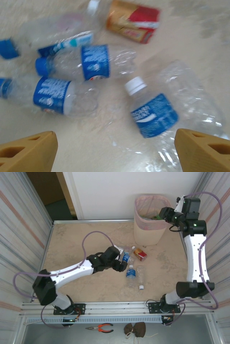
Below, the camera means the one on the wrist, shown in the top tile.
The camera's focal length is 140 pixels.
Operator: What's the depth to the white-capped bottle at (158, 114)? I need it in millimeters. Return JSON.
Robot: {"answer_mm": 194}
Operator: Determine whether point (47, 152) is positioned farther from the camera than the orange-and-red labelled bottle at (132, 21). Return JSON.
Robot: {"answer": false}
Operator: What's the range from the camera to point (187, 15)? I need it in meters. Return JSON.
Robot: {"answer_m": 0.335}
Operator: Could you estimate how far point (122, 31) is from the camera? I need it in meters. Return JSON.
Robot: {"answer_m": 0.262}
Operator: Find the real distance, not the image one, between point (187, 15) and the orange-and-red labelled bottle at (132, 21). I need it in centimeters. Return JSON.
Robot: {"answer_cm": 18.1}
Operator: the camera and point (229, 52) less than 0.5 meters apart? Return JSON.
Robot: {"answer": true}
